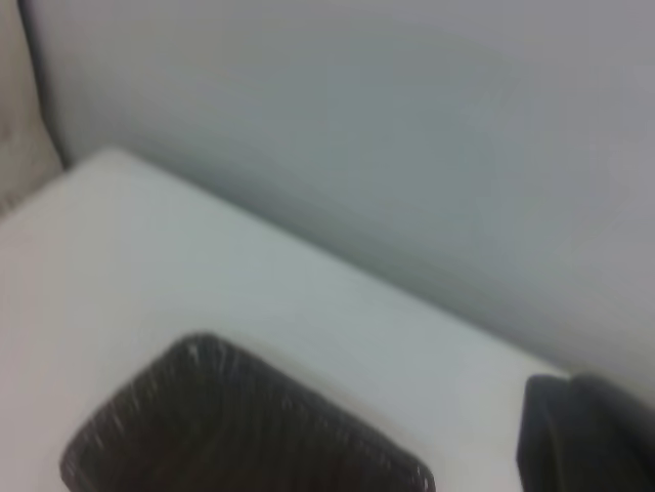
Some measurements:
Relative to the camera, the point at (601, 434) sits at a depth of 3.9 in.
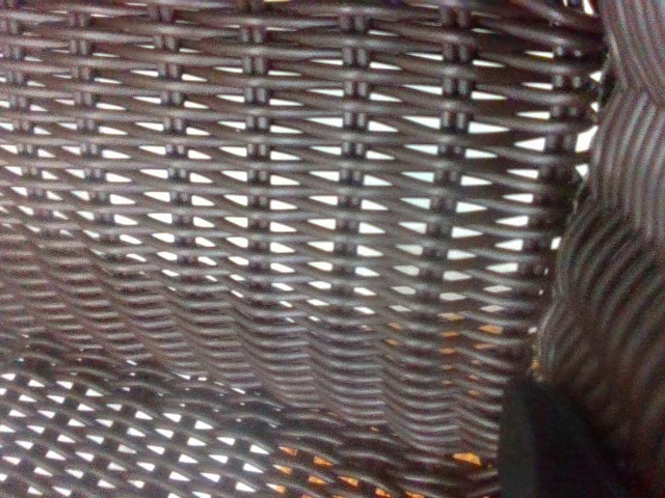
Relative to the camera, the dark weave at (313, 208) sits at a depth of 6.7 in.
